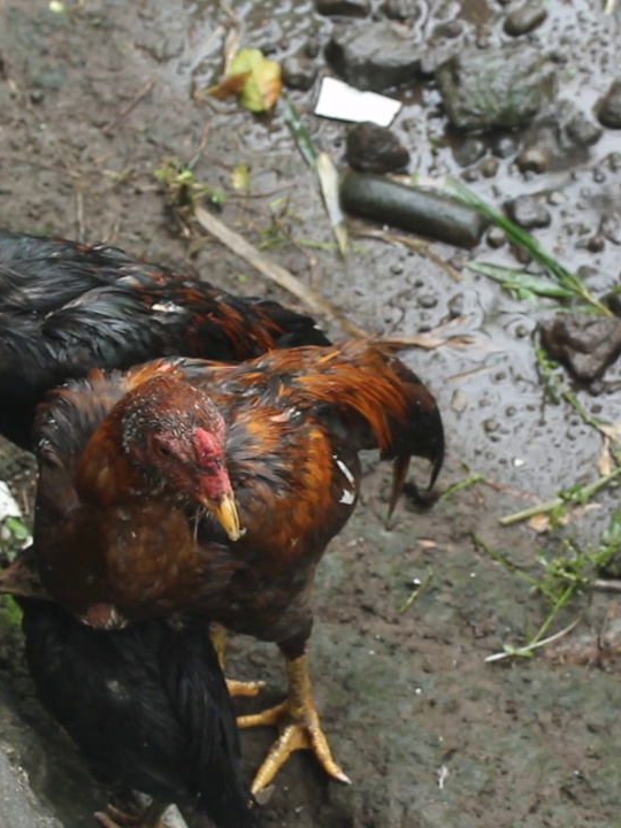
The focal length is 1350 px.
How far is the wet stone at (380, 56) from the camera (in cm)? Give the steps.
Edge pixels: (325, 55), (423, 55)
Actual size ≈ 38.1 cm
Apparent size = 423 − 325 = 98 px
Depth = focal length × actual size ÷ apparent size = 1350 × 38.1 ÷ 98 = 524.8 cm
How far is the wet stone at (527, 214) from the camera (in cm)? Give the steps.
Edge pixels: (505, 212), (550, 212)
Actual size ≈ 16.5 cm
Apparent size = 550 − 505 = 45 px
Depth = focal length × actual size ÷ apparent size = 1350 × 16.5 ÷ 45 = 495.0 cm
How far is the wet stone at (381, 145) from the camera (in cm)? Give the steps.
Edge pixels: (345, 152), (409, 152)
Actual size ≈ 23.9 cm
Apparent size = 409 − 345 = 64 px
Depth = focal length × actual size ÷ apparent size = 1350 × 23.9 ÷ 64 = 504.1 cm
